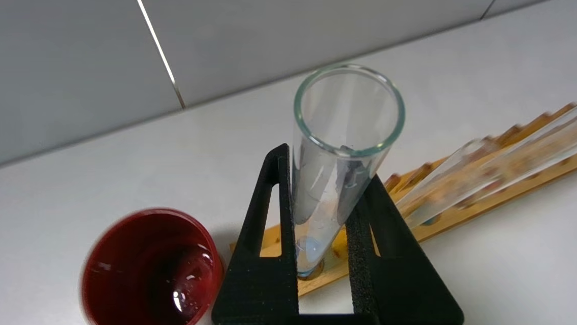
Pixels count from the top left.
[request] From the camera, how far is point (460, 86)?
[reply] The range from the camera to point (460, 86) is 379 mm.
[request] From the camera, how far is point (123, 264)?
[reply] The range from the camera to point (123, 264) is 229 mm.
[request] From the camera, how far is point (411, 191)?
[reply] The range from the camera to point (411, 191) is 233 mm.
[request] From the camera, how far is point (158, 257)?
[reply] The range from the camera to point (158, 257) is 265 mm.
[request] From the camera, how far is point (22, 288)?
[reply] The range from the camera to point (22, 288) is 275 mm.
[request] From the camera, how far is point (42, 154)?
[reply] The range from the camera to point (42, 154) is 329 mm.
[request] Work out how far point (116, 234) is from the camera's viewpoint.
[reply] In camera coordinates, point (116, 234) has a depth of 209 mm.
